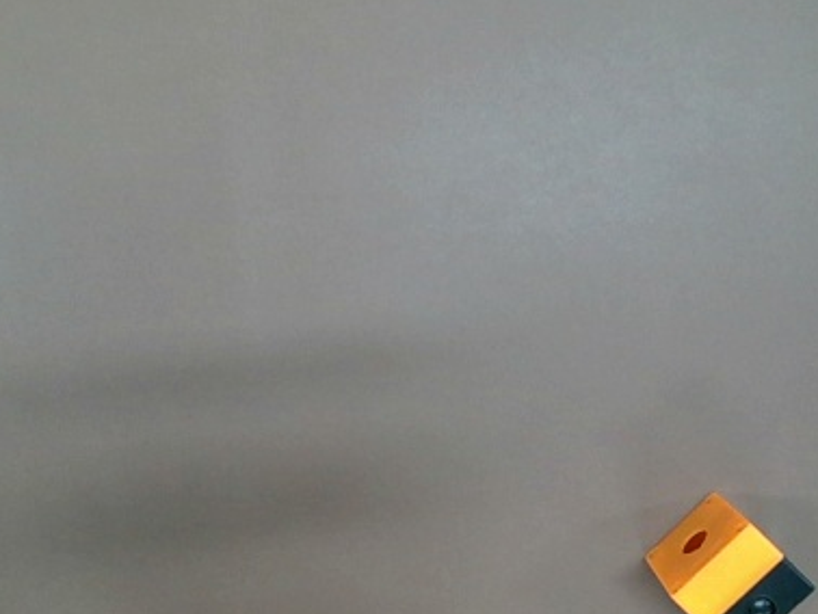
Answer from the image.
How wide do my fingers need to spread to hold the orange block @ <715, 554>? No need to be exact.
7 cm

